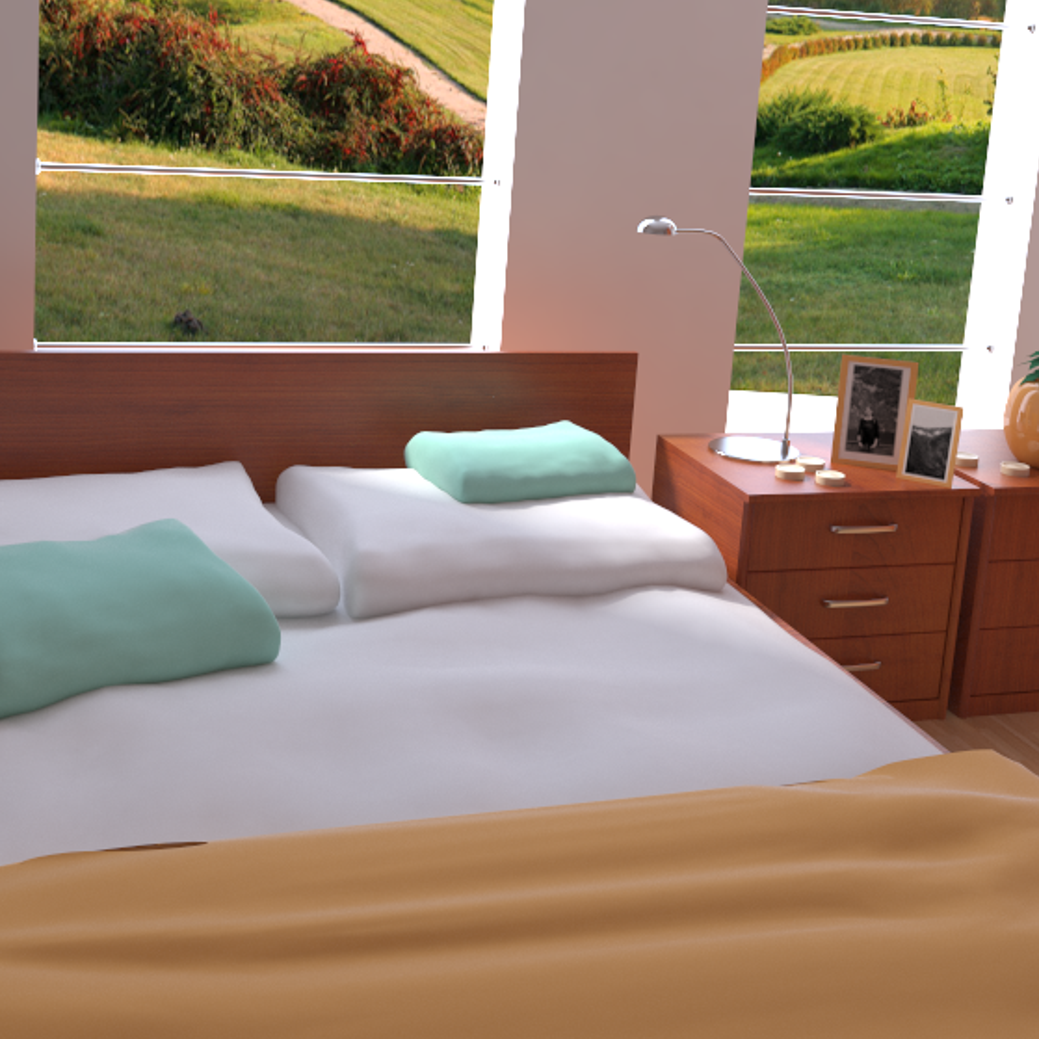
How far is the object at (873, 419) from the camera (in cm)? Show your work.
Edges: (879, 357), (866, 466)
True size ≈ 19.4 cm
Apparent size = √((879 − 866)² + (466 − 357)²) = 110 px
Focal length ≈ 1650 px
Distance = focal length × true size ÷ apparent size = 1650 × 19.4 ÷ 110 = 291.0 cm
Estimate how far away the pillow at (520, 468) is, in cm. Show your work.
Edges: (409, 468), (622, 453)
True size ≈ 36.2 cm
Apparent size = √((622 − 409)² + (468 − 453)²) = 214 px
Distance = focal length × true size ÷ apparent size = 1650 × 36.2 ÷ 214 = 279.1 cm
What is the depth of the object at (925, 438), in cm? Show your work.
Edges: (937, 403), (924, 484)
True size ≈ 14.1 cm
Apparent size = √((937 − 924)² + (484 − 403)²) = 82 px
Distance = focal length × true size ÷ apparent size = 1650 × 14.1 ÷ 82 = 283.7 cm
